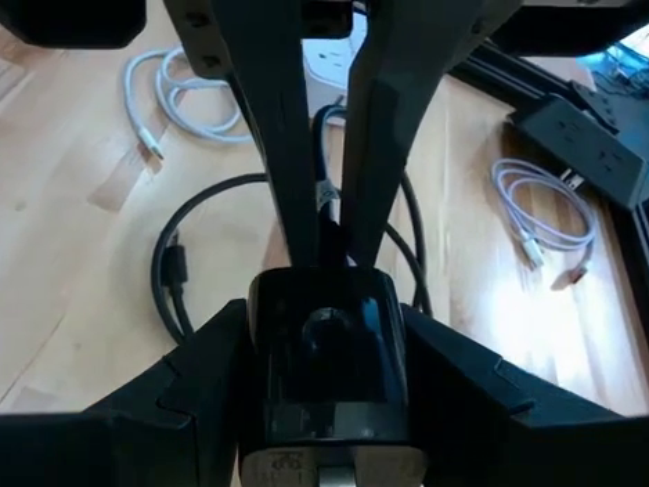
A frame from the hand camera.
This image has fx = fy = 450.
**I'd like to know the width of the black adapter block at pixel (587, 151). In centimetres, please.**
5.1 cm.

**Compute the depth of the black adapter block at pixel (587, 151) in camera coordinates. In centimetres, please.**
40.7 cm.

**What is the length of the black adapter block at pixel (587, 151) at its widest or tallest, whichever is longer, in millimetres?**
124 mm.

